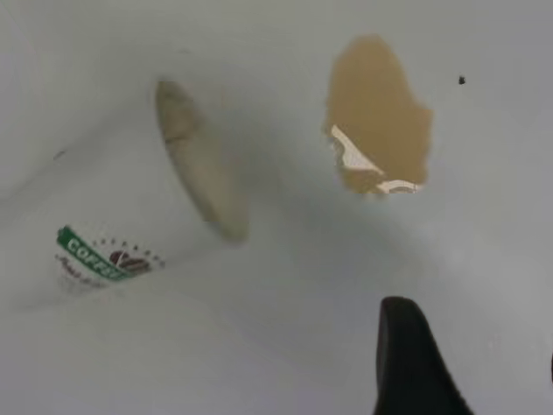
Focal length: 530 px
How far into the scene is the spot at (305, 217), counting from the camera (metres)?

0.314 m

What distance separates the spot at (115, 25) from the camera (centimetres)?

32.0 cm

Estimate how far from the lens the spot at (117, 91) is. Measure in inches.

12.6 in

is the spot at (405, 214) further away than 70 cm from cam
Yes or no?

no

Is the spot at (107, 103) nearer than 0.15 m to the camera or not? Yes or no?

no

